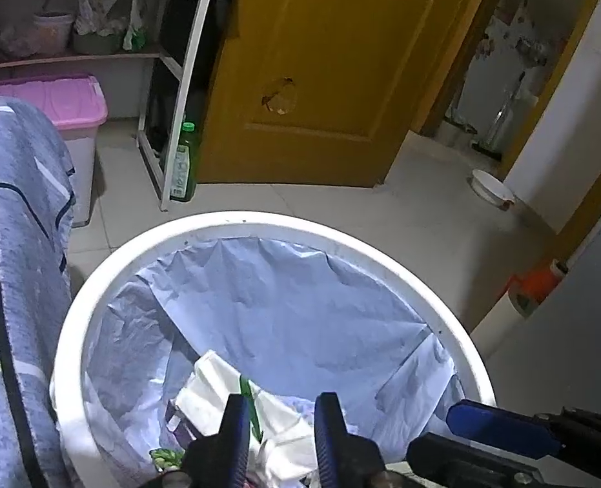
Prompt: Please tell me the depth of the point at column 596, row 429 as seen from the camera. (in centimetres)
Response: About 14.1 cm.

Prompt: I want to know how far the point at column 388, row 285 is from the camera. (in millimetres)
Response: It's roughly 281 mm from the lens.

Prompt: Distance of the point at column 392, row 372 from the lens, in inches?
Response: Maybe 10.7 in.

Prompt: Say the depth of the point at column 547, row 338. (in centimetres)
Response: Somewhere near 57.0 cm.

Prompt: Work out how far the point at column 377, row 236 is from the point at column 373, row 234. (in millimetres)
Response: Estimated: 15 mm.

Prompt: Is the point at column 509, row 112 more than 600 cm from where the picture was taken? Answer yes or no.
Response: No.

